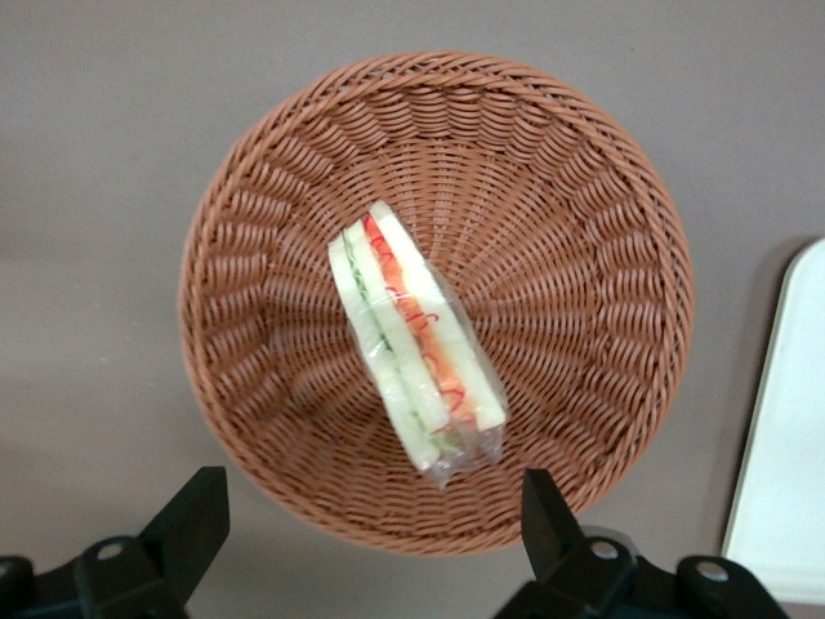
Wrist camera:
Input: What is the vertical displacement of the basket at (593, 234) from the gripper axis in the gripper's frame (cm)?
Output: 7.8 centimeters up
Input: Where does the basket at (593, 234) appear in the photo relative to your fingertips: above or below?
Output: above
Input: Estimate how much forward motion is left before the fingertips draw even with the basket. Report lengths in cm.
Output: approx. 16.1 centimeters
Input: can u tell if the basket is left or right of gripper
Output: right
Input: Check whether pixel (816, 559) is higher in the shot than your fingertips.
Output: no
